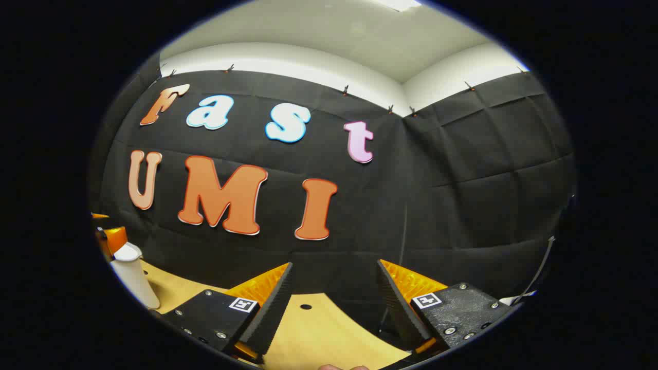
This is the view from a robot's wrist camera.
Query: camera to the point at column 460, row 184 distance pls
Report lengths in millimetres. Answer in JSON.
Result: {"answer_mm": 618}
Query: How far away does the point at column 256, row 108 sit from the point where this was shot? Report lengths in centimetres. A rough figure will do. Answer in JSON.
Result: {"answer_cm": 65}
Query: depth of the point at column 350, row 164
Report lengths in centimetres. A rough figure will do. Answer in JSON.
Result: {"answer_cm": 84}
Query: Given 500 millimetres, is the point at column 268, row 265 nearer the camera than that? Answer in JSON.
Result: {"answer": false}
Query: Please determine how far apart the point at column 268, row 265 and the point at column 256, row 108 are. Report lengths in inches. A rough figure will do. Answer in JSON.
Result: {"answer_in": 33}
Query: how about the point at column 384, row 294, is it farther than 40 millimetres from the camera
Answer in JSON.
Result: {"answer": true}
